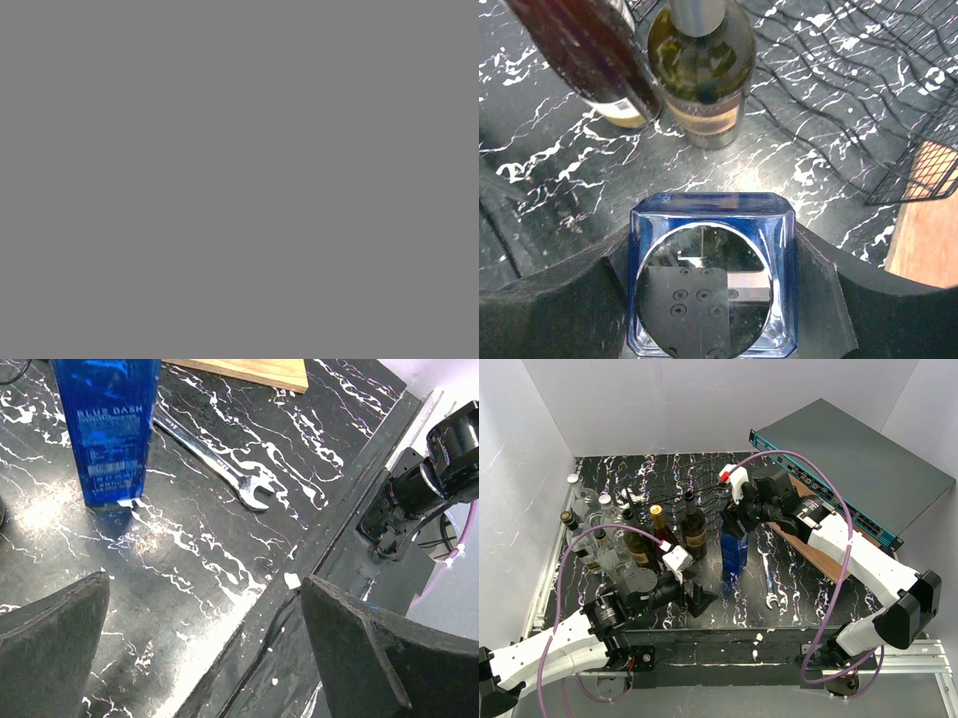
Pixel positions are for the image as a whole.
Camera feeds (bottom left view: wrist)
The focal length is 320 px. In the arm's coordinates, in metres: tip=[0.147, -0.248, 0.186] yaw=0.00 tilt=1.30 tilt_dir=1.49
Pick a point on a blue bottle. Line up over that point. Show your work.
Blue bottle: pixel (107, 426)
Going straight down, the gripper lands at: (153, 631)
Offset right in the image ≈ -0.059 m
Offset up in the image ≈ 0.130 m
Image right, in the arm's axes = (cos(yaw), sin(yaw)) = (cos(0.00), sin(0.00)) = (1.000, 0.000)
Image up, in the arm's axes = (-sin(yaw), cos(yaw)) = (0.000, 1.000)
Move = offset right × image right + offset up × image up = -0.059 × (1.000, 0.000) + 0.130 × (0.000, 1.000) = (-0.059, 0.130) m
New position = tip + move = (0.147, -0.248) + (-0.059, 0.130) = (0.088, -0.118) m
Length of the move = √((-0.059)² + 0.130²) = 0.143 m
Lined up to begin with (within 0.02 m)? 0.143 ≥ 0.02, so no
